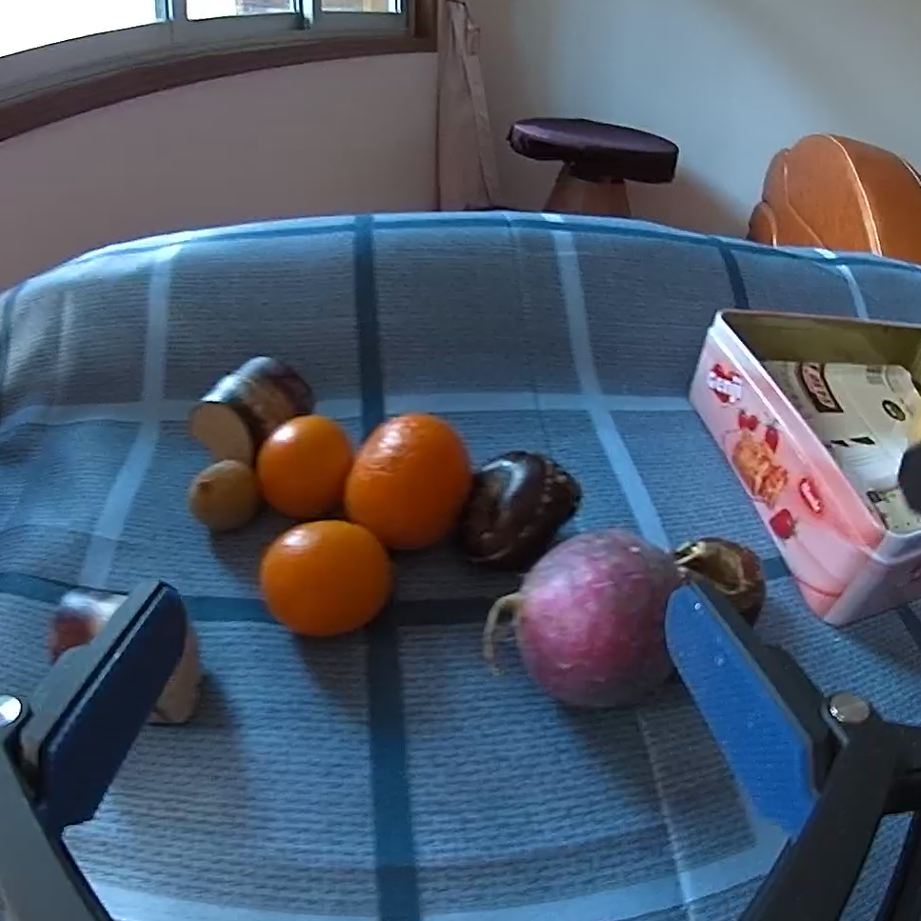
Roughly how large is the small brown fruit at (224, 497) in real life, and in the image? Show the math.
Real size ≈ 2.5 cm
Endpoints: (209, 467), (239, 527)
Size in the image = √((239 - 209)² + (527 - 467)²) = 67 px
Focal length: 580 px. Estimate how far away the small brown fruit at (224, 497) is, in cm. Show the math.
Distance = focal length × real size / size in the image = 580 × 2.5 / 67 = 21.6 cm
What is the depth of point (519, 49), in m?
2.063
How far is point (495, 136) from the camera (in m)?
2.323
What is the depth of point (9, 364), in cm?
25.9
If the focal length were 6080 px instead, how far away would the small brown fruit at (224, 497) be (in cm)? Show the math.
Distance = focal length × real size / size in the image = 6080 × 2.5 / 67 = 226.9 cm
